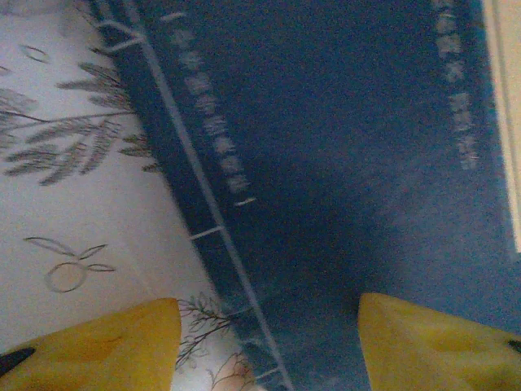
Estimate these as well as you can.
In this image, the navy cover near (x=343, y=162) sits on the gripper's right.
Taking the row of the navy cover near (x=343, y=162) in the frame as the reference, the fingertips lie below it.
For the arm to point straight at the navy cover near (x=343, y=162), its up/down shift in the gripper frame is 1.6 in up.
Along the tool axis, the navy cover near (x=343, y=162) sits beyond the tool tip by 0.6 in.
